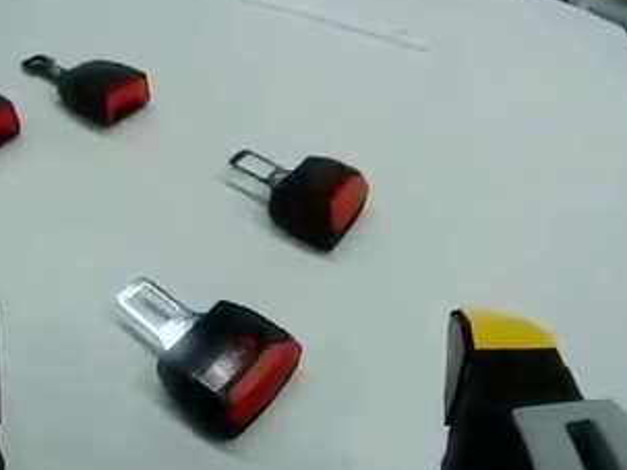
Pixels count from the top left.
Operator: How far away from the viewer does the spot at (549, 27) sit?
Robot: 65.6 centimeters
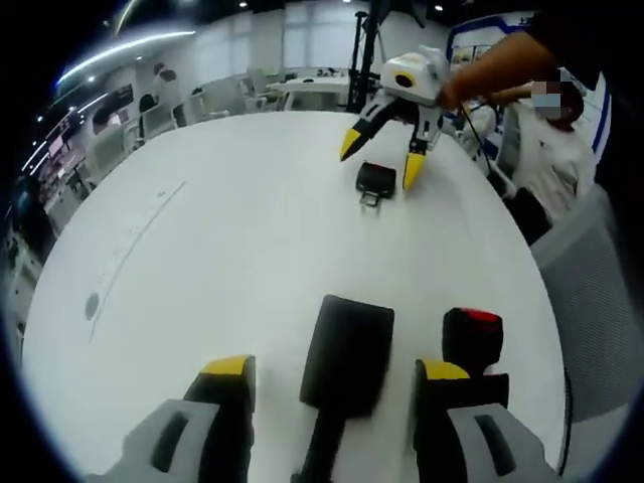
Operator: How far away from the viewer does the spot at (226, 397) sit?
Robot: 6.7 centimeters
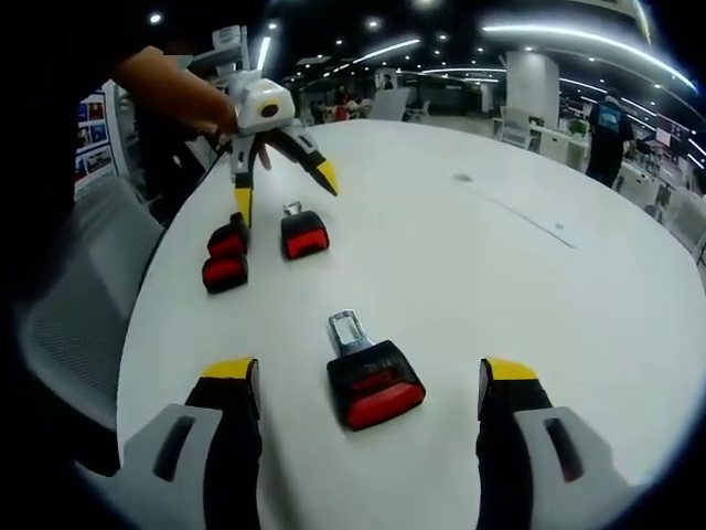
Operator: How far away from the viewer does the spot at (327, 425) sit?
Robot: 11.8 centimeters
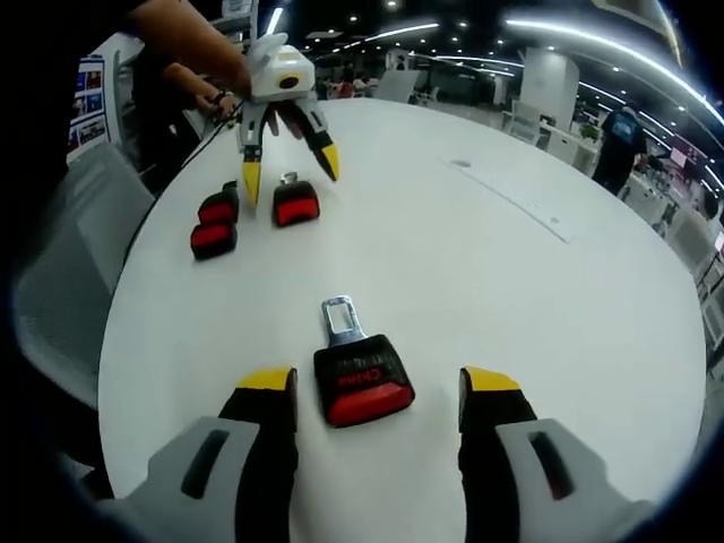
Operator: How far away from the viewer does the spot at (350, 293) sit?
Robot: 18.8 centimeters
